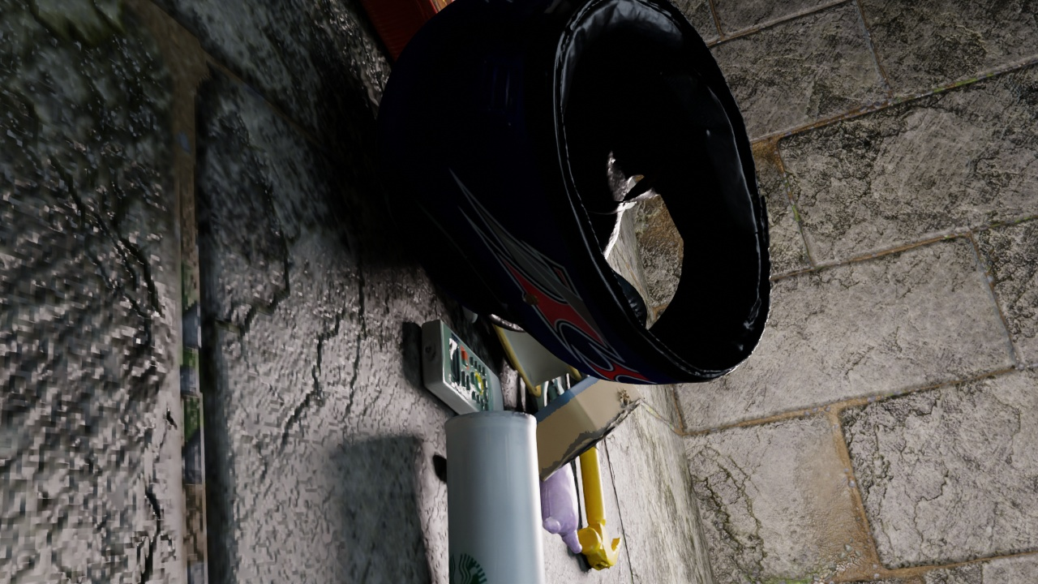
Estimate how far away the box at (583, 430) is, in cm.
75.5
